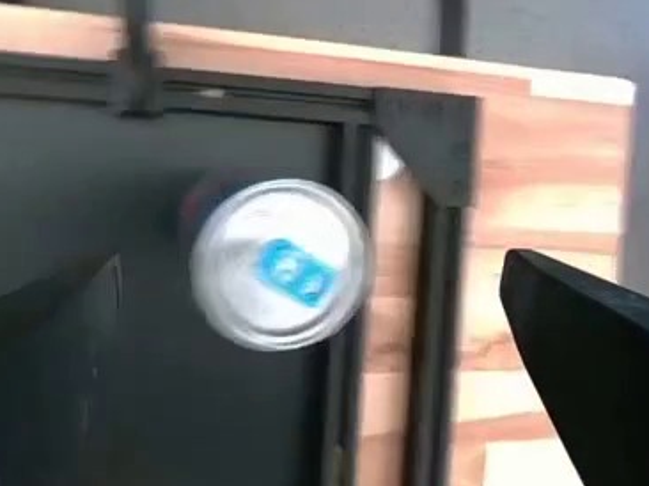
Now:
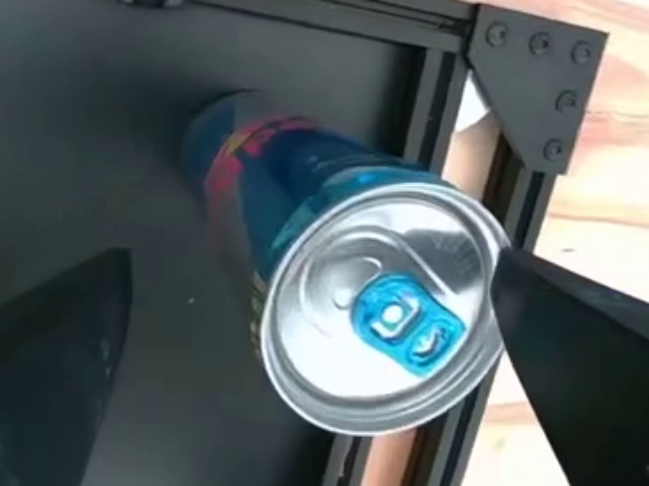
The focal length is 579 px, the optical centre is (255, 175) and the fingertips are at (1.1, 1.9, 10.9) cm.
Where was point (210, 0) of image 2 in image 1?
[183, 106]
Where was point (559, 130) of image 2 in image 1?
[459, 173]
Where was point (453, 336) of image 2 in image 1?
[331, 280]
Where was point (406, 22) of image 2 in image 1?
[327, 106]
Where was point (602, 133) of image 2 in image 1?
[506, 177]
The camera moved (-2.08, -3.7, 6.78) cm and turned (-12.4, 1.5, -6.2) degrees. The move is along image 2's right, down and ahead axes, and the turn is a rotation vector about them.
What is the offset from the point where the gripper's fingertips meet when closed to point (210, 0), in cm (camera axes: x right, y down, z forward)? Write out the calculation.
Same point in image 1: (183, 106)
Lens distortion: small
Without the rotation = (183, 106) rotated by (12.4, -1.5, 6.2) degrees = (179, -36)
Parallax in y = -36 − 0 = -36 px
Pixels from centre = -36 − 175 = -211 px
Depth = (focal length × move down − pixels from centre × move ahead) ÷ parallax = (579 × (-3.7) − (-211) × 6.78) ÷ (-36) = (-2142.3 − (-1430.58)) ÷ (-36) = -711.72 ÷ (-36) = 19.8 cm
Right of the camera = (x − centre x) × depth ÷ focal length = (210 − 255) × 19.8 ÷ 579 = -1.5 cm
Down from the camera = (y − centre y) × depth ÷ focal length = (0 − 175) × 19.8 ÷ 579 = -6.0 cm
From the fingertips = (right, down, depth) − fingertips = (-1.5, -6.0, 19.8) − (1.1, 1.9, 10.9) = (-2.6, -7.9, 8.9) cm
Between the fingers? no
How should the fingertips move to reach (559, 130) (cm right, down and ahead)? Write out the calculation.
Same point in image 1: (459, 173)
Lens distortion: small
Without the rotation = (459, 173) rotated by (12.4, -1.5, 6.2) degrees = (452, 68)
Parallax in x = 452 − 559 = -107 px
Pixels from centre = 452 − 255 = 197 px
Depth = (focal length × move right − pixels from centre × move ahead) ÷ parallax = (579 × (-2.08) − 197 × 6.78) ÷ (-107) = (-1204.32 − 1335.66) ÷ (-107) = -2539.98 ÷ (-107) = 23.7 cm
Right of the camera = (x − centre x) × depth ÷ focal length = (559 − 255) × 23.7 ÷ 579 = 12.4 cm
Down from the camera = (y − centre y) × depth ÷ focal length = (130 − 175) × 23.7 ÷ 579 = -1.8 cm
From the fingertips = (right, down, depth) − fingertips = (12.4, -1.8, 23.7) − (1.1, 1.9, 10.9) = (11.3, -3.7, 12.8) cm
Between the fingers? no
